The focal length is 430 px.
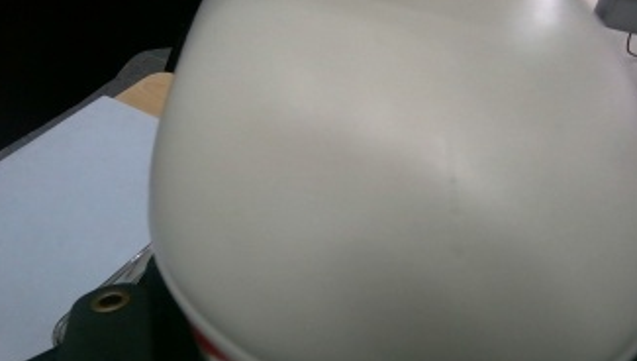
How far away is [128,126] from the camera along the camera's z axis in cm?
42.6

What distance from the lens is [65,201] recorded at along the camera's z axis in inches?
14.12

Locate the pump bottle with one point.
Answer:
[406, 195]

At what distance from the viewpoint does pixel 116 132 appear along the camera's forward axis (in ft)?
1.38

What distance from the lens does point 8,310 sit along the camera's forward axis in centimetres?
28.9

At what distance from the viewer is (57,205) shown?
35.6 centimetres

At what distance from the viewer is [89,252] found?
0.32m

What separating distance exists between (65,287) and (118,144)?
0.513ft

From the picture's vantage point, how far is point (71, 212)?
35.1 cm

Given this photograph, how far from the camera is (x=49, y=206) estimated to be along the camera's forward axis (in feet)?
1.17

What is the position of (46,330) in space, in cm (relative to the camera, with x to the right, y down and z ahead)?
(-18.5, 10.2, 27.9)

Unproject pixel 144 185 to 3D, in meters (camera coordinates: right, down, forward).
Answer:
(-0.153, 0.004, 0.370)

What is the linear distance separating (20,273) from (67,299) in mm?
49
